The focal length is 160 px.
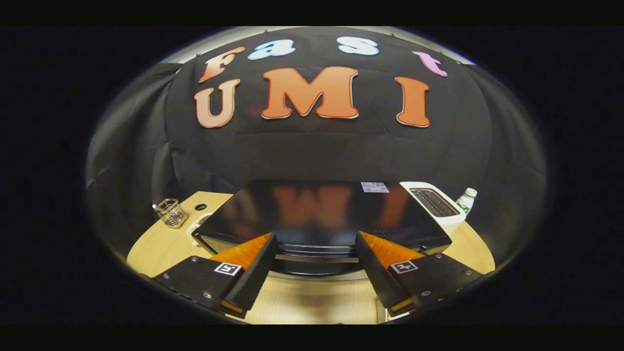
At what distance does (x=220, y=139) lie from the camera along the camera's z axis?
0.681m

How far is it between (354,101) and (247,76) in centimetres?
51.6

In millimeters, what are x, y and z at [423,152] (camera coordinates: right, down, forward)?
(492, -156, 605)

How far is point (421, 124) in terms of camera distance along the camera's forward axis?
1.877 ft

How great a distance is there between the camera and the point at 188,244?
0.346 metres

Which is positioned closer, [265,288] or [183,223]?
[265,288]

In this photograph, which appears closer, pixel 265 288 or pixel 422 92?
pixel 265 288

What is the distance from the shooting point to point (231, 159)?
72.0 cm

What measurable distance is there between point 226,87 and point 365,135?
2.399 feet

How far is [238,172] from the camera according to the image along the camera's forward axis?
0.754 meters

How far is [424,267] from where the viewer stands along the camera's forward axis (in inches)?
2.65

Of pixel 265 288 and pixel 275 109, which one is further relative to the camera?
pixel 275 109

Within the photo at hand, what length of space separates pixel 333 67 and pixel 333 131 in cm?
34.3

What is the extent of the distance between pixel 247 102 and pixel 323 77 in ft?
1.191

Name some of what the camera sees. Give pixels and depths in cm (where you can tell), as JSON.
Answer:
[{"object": "black toaster oven", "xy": [321, 209]}, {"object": "green-and-white bottle", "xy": [466, 199]}, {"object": "white slot toaster", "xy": [436, 204]}, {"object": "small wire basket", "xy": [170, 213]}, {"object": "plate", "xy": [197, 224]}, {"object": "metal handle bar", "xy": [317, 258], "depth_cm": 16.4}]

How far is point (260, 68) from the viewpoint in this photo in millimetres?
522

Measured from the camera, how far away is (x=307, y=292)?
0.250 metres

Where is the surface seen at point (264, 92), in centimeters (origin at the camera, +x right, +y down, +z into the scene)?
(-23.3, -45.4, 57.9)
